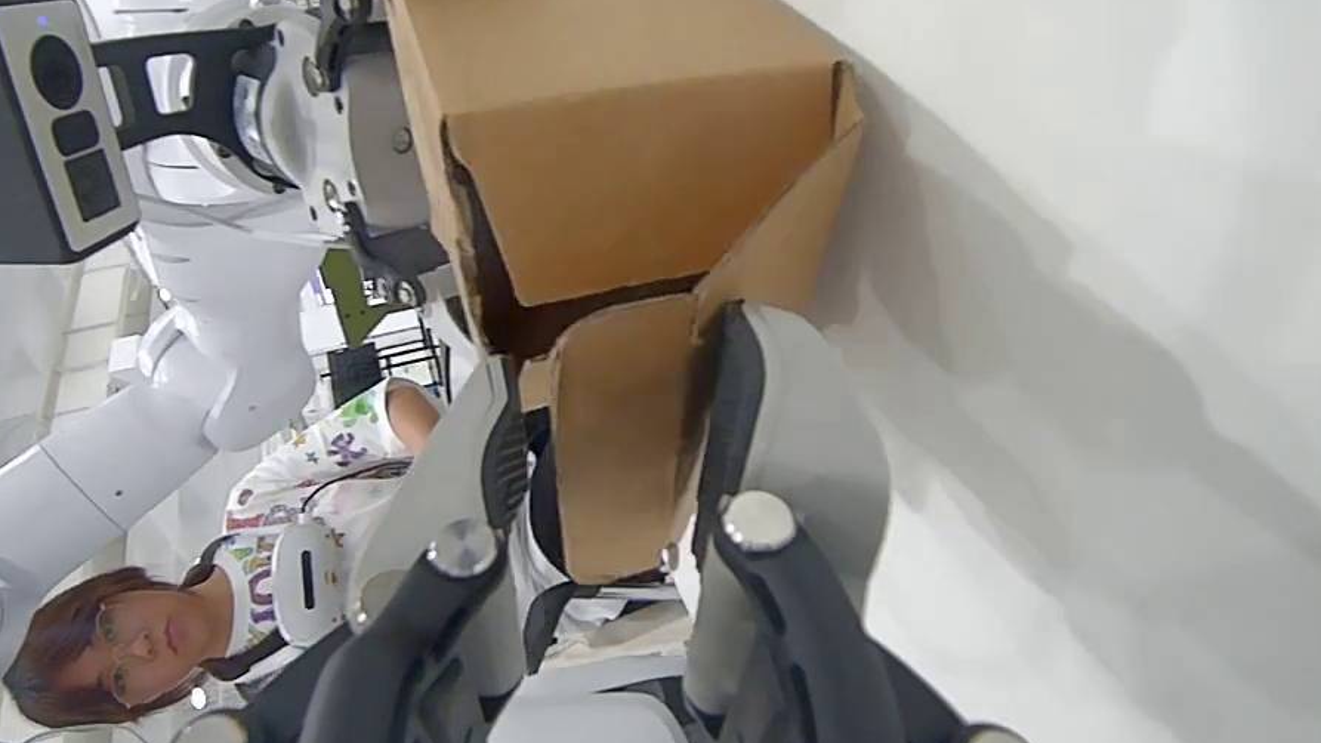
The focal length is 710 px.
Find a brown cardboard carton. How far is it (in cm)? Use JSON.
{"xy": [633, 136], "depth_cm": 12.8}
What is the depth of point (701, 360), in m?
0.127
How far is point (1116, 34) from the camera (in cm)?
8.8
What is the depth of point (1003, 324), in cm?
12.0
